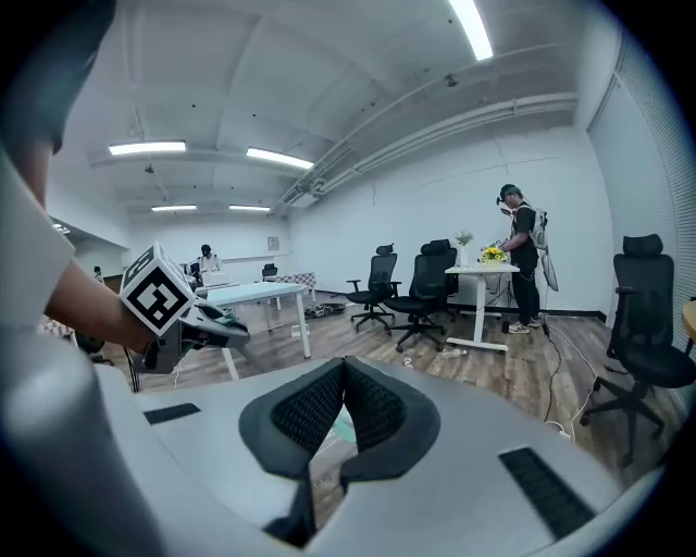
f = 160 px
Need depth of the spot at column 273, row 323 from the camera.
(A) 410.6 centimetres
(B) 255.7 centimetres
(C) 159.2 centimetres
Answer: (B) 255.7 centimetres
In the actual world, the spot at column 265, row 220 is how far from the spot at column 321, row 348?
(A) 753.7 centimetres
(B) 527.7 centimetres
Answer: (B) 527.7 centimetres
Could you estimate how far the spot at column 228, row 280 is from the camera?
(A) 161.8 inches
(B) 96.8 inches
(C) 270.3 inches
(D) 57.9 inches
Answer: (B) 96.8 inches
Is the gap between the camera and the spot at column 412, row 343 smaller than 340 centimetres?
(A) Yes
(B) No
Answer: (A) Yes
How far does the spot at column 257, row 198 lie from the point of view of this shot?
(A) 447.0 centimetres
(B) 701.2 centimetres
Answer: (A) 447.0 centimetres
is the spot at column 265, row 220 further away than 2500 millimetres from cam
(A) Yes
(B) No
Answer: (A) Yes
